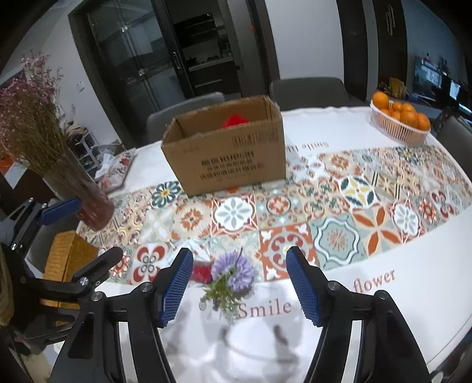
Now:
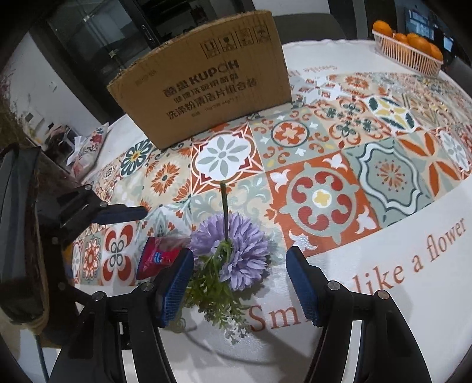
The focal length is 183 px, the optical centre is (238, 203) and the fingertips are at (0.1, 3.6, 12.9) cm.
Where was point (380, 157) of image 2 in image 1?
[333, 227]
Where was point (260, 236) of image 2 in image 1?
[250, 266]
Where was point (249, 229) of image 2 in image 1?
[245, 261]
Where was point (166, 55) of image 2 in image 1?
[208, 140]
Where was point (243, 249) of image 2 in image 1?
[241, 271]
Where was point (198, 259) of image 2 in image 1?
[217, 273]
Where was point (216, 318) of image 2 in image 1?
[221, 306]
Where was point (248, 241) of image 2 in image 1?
[244, 267]
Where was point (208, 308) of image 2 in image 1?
[217, 301]
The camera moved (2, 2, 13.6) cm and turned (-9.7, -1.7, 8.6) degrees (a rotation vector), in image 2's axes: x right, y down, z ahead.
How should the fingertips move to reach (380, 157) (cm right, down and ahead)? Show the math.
Same point in image 1: (333, 227)
Lens distortion: too large to triangulate
Depth by eye: about 15.6 cm
Right of the camera: about 16.1 cm
Down from the camera: about -5.2 cm
Offset = (right, down, depth) - fingertips = (16.1, -5.2, 15.6) - (0.1, 3.6, 12.9) = (16.0, -8.8, 2.7) cm
Would the fingertips close on that exact spot? no
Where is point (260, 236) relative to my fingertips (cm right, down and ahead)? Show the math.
Same point in image 1: (250, 266)
Lens distortion: small
With the camera's turn undone = (250, 266) rotated by (9.7, 1.7, -8.6) degrees = (262, 230)
Disparity in y = 230 - 236 = -6 px, too small to triangulate
Depth by eye: about 13.7 cm
Right of the camera = (x - centre x) * depth / focal length = (260 - 238) * 13.7 / 183 = 1.6 cm
Down from the camera = (y - centre y) * depth / focal length = (236 - 203) * 13.7 / 183 = 2.5 cm
Offset = (right, down, depth) - fingertips = (1.6, 2.5, 13.7) - (0.1, 3.6, 12.9) = (1.5, -1.1, 0.8) cm
Would the fingertips close on that exact spot? maybe
